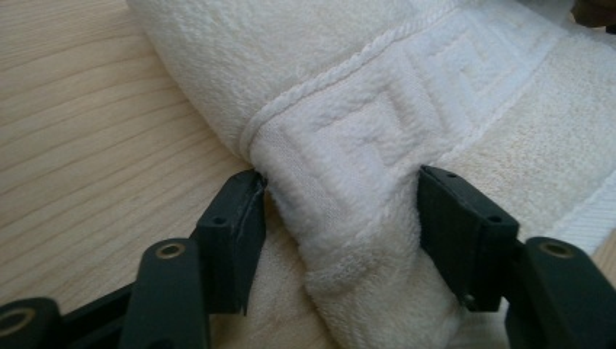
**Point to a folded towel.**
[407, 117]

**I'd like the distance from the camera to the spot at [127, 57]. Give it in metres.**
About 0.130 m.

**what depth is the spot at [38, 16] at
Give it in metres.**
About 0.130 m.

